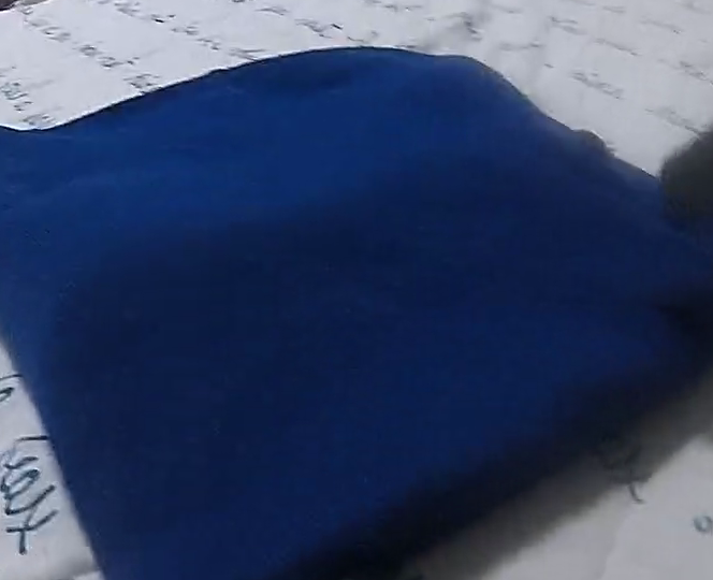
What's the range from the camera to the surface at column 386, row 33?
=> 48.5 cm
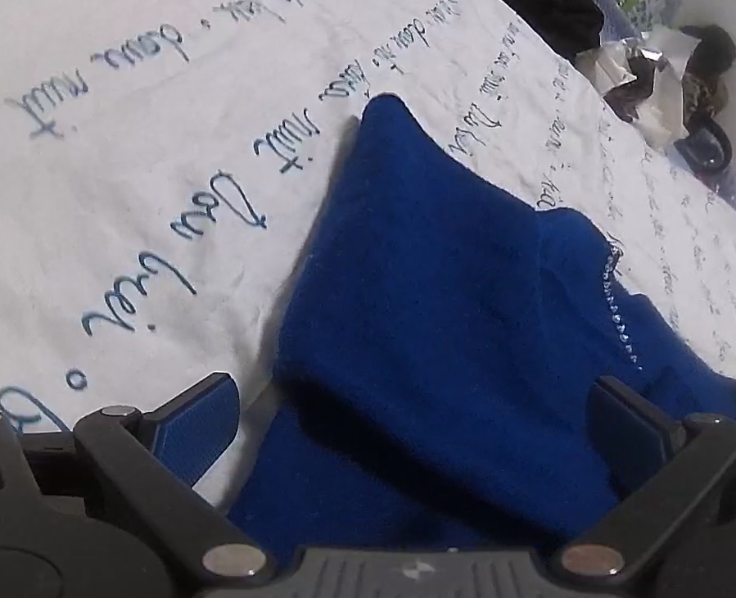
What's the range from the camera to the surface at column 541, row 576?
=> 5.9 cm
